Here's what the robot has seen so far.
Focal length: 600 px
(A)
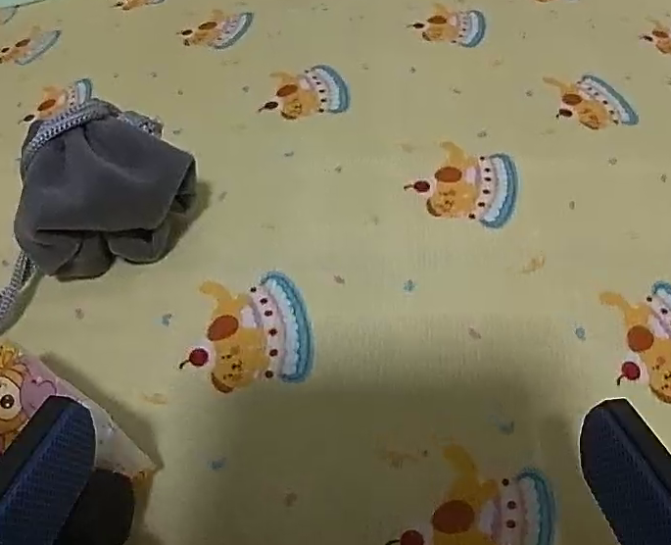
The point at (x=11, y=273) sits 18.6 centimetres from the camera.
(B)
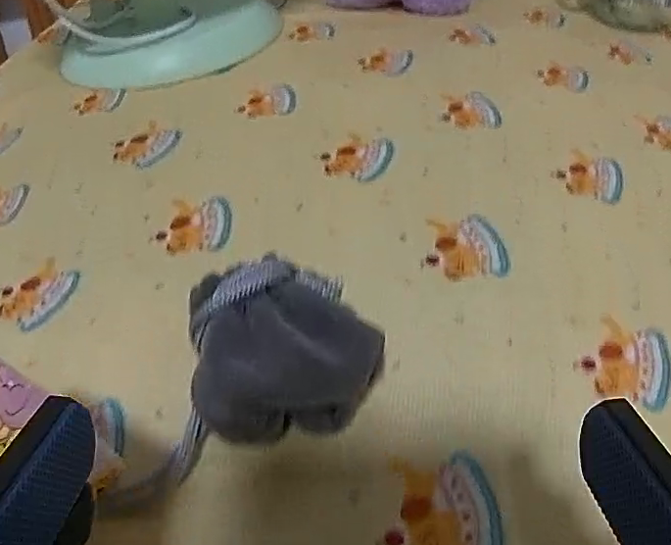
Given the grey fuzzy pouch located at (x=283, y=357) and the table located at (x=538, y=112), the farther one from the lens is the table.
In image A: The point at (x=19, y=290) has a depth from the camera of 17.4 centimetres.
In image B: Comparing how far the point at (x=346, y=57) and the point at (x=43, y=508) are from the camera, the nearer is the point at (x=43, y=508).
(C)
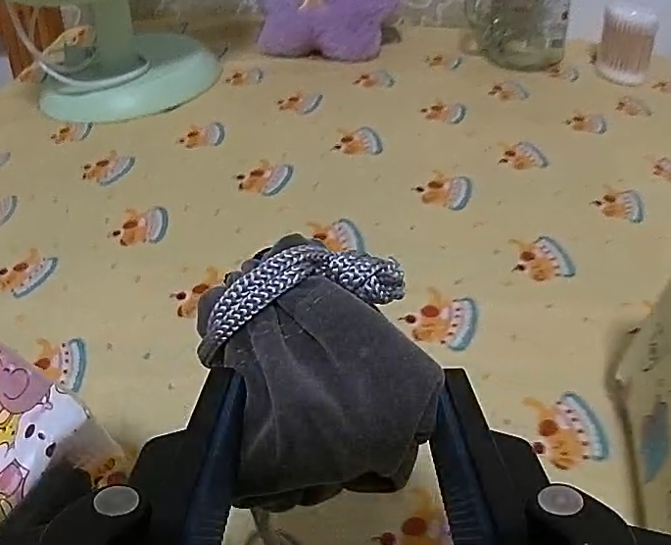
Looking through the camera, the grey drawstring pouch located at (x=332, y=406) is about 11.0 centimetres away.
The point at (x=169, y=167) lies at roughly 40.3 centimetres from the camera.
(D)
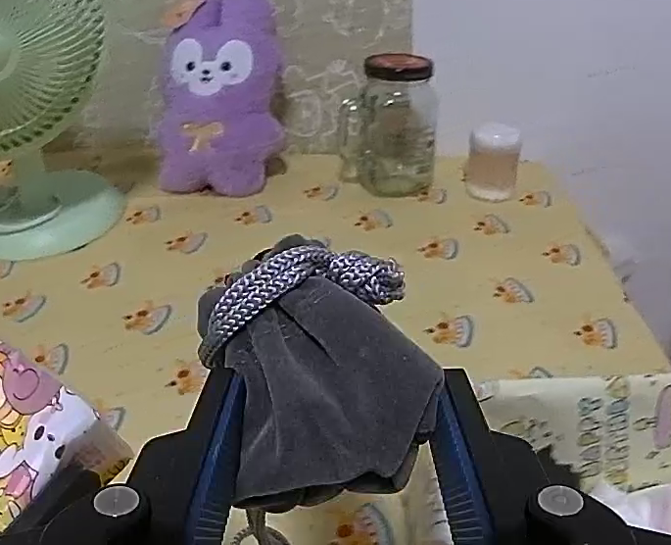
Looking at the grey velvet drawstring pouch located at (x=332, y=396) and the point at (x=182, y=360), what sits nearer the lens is the grey velvet drawstring pouch located at (x=332, y=396).
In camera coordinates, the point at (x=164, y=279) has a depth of 50.3 centimetres.
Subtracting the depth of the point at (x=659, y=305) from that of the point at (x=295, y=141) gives -13.8 centimetres.
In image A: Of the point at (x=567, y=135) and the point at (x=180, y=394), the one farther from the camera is the point at (x=567, y=135).
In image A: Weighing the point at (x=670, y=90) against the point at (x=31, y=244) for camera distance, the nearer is the point at (x=31, y=244).
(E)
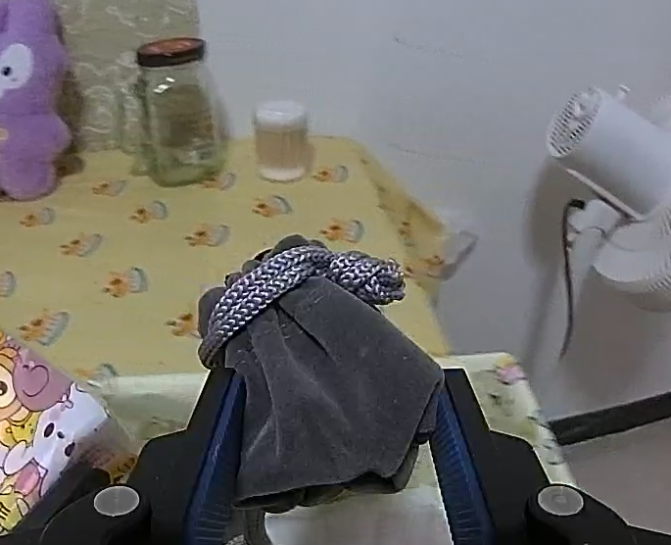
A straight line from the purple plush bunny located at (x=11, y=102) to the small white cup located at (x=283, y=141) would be 28.8 centimetres long.
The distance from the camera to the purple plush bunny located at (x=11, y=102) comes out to 53.4 centimetres.
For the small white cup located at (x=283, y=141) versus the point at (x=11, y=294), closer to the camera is the point at (x=11, y=294).
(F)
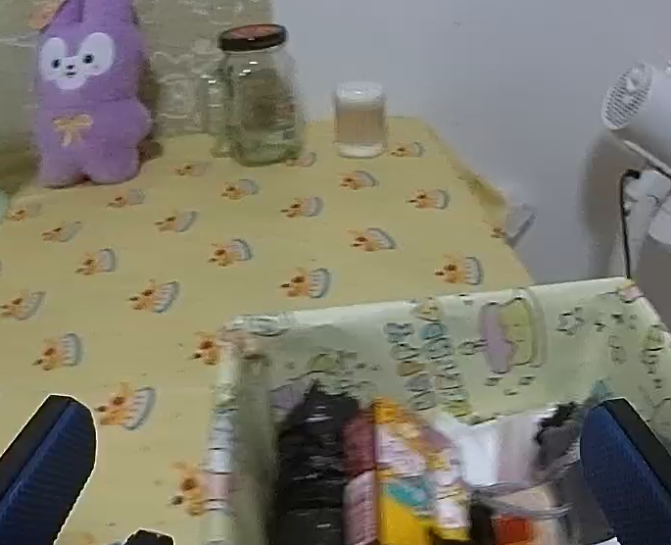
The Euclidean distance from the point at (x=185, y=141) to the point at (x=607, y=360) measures 57.0 centimetres.
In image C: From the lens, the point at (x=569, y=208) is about 36.0 centimetres away.
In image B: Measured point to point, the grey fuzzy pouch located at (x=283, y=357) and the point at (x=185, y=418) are 4.8 centimetres apart.
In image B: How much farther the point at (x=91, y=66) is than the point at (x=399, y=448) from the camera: 20.0 centimetres.
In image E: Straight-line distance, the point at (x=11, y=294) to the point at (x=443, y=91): 53.6 centimetres.
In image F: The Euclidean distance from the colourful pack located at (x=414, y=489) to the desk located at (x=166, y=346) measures 24.3 centimetres.
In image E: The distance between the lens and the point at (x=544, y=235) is 85.8 centimetres.
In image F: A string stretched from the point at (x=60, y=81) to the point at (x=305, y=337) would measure 47.3 centimetres.
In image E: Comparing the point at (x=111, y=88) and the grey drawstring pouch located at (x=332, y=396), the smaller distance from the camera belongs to the grey drawstring pouch located at (x=332, y=396).
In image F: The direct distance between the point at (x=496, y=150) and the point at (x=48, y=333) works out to 61.4 centimetres.
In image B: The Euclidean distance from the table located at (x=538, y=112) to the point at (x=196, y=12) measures 26.0 centimetres.
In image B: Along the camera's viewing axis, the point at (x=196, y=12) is 41.4 centimetres out.
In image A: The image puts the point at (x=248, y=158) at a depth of 21.3 centimetres.
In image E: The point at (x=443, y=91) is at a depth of 71.0 centimetres.
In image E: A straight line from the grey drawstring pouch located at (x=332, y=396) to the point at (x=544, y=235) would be 81.1 centimetres long.
